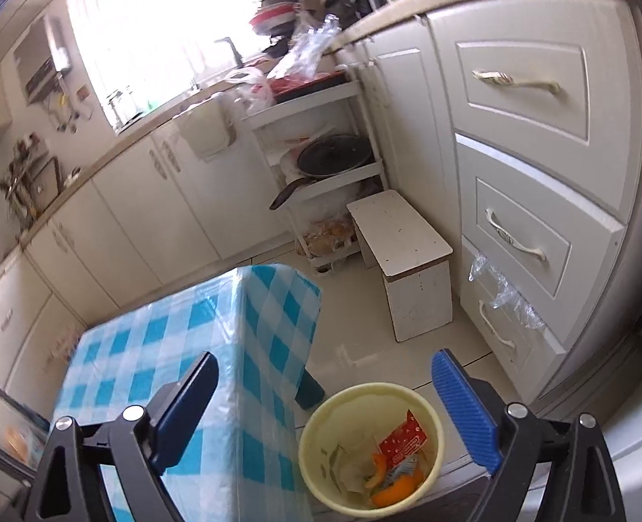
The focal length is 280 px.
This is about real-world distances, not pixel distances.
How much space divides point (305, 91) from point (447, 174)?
470 mm

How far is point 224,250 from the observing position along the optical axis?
47.64 inches

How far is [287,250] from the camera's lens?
1.232 meters

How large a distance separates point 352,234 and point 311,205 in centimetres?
17.7

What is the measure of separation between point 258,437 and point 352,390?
18.2cm

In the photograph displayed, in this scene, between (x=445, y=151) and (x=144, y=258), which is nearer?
(x=445, y=151)

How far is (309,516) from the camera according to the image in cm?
30.5

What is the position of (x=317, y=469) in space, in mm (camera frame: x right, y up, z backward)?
(-7, -333, -360)

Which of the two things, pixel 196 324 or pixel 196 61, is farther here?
pixel 196 61

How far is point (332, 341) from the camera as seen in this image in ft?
2.655

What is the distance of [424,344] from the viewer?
2.291ft

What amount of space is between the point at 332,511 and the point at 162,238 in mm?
1194

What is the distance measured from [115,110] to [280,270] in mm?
1640

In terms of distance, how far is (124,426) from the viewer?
0.054 m

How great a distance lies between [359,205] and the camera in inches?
33.25

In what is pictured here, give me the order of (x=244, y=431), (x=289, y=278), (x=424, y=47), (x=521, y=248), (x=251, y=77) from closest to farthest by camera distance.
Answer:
(x=244, y=431) < (x=521, y=248) < (x=424, y=47) < (x=289, y=278) < (x=251, y=77)

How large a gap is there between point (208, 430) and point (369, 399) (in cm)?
27.3

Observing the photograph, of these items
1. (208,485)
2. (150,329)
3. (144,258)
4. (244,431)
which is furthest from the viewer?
(144,258)

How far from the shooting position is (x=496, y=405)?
0.218 ft

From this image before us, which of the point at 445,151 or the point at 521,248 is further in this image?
the point at 445,151

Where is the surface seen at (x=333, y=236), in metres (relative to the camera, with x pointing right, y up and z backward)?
(0.042, 0.087, -0.978)

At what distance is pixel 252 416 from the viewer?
0.289m

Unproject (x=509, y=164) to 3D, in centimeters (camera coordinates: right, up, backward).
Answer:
(25.3, 13.6, -30.1)
